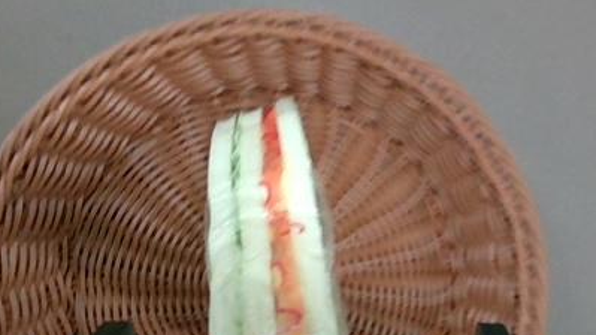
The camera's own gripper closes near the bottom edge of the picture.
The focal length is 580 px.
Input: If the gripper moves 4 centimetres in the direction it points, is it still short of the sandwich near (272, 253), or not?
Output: yes
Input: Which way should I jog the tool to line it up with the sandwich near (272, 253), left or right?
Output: left
